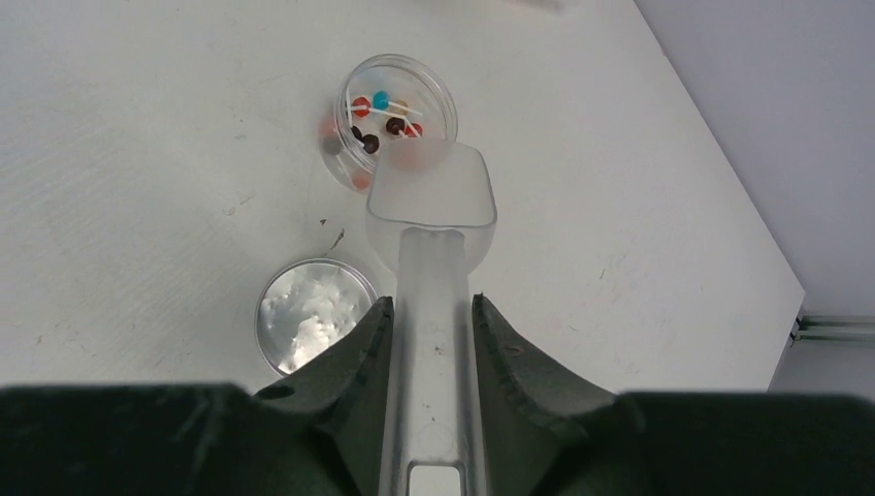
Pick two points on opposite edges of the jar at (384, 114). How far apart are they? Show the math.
Real span ≈ 10.2 cm
Edges: (321, 152), (442, 81)
Span in pixels = sqrt((442 - 321)^2 + (152 - 81)^2) = 140 px
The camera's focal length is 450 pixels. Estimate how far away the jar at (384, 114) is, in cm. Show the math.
Depth = focal length * real span / span in pixels = 450 * 10.2 / 140 = 32.8 cm
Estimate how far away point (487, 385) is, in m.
0.091
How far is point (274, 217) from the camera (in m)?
0.304
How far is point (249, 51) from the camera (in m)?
0.309
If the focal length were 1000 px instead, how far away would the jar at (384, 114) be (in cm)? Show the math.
Depth = focal length * real span / span in pixels = 1000 * 10.2 / 140 = 72.9 cm
